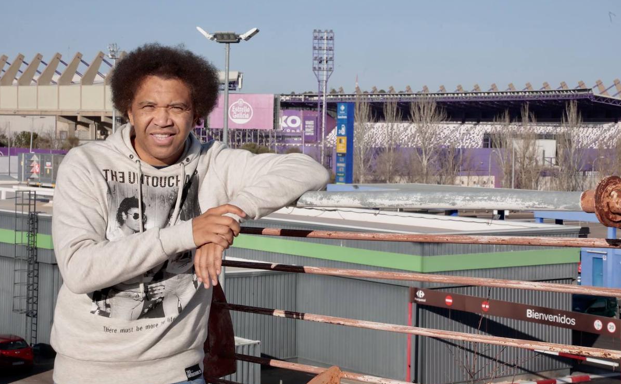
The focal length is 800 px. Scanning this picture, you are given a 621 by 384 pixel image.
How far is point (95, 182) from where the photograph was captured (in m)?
2.46

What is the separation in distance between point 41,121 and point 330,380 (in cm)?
7274

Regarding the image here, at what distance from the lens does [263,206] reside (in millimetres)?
2465

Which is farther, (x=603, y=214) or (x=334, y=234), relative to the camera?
(x=334, y=234)

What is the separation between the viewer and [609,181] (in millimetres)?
2018

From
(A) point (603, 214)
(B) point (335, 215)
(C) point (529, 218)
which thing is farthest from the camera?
(C) point (529, 218)

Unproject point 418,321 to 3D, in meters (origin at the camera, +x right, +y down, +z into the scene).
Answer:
(2.58, 3.08, 19.02)

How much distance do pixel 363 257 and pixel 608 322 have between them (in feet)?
23.2

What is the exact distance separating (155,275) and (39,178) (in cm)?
3537

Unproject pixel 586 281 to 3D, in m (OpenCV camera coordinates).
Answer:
(8.62, 2.79, 24.85)

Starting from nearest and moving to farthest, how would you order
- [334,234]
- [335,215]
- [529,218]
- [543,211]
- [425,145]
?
[543,211] < [334,234] < [335,215] < [529,218] < [425,145]

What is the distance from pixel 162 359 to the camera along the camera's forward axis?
2.51 metres

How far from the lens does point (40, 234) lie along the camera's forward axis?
72.1ft

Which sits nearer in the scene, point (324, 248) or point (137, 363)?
point (137, 363)

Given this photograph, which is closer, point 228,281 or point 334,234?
point 334,234

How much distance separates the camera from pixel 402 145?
63320 millimetres

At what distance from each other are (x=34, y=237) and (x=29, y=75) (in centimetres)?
5709

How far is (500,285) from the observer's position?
2804 mm

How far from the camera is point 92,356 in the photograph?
243 centimetres

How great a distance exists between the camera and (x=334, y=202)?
9.34 ft

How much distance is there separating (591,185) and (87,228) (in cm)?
5364

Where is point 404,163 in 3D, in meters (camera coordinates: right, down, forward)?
(7.09, -2.15, 60.32)

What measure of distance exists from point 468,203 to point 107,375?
4.12 feet
